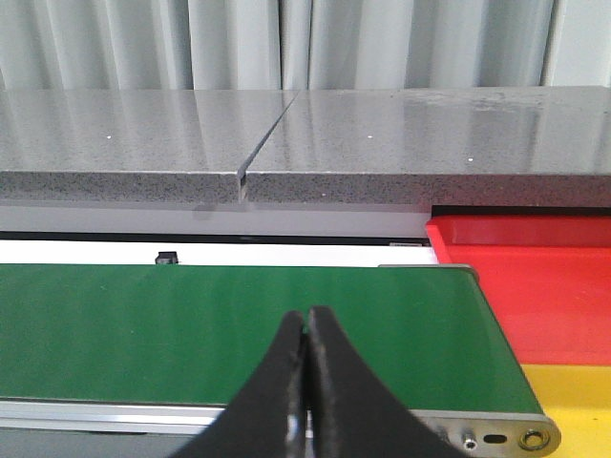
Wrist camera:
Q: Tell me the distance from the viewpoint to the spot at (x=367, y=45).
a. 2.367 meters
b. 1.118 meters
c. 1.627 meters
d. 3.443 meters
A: b. 1.118 meters
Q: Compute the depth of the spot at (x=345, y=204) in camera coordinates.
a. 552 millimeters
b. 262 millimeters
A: a. 552 millimeters
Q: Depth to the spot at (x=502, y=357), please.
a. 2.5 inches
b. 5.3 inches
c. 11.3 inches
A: c. 11.3 inches
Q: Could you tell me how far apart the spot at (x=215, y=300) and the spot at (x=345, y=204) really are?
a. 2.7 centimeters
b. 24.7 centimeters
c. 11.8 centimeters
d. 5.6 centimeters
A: b. 24.7 centimeters
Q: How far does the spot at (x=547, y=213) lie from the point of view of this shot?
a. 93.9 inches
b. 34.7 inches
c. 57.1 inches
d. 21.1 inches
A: d. 21.1 inches
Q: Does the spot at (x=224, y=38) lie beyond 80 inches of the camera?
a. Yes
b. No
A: b. No
